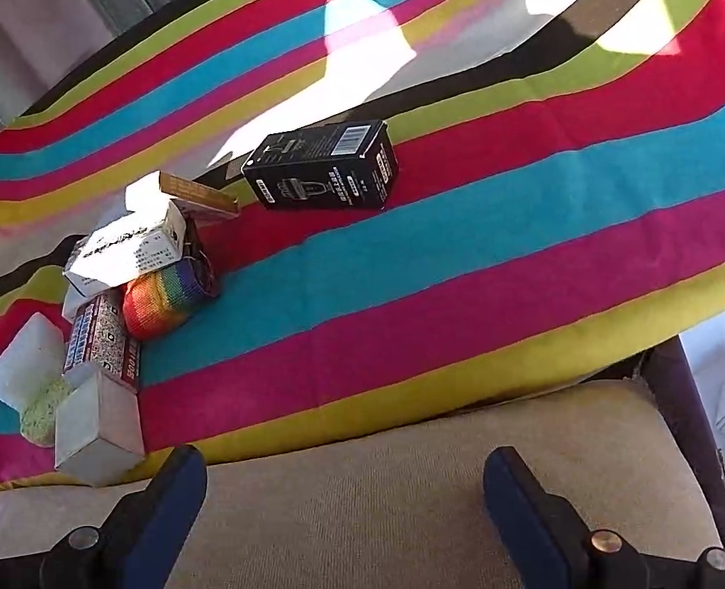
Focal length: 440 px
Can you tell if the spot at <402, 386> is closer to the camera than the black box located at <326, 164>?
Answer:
yes
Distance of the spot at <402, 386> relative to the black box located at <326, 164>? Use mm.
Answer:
123
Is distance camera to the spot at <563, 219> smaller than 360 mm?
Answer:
yes
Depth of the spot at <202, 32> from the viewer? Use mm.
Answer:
474
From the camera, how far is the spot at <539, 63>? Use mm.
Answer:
292
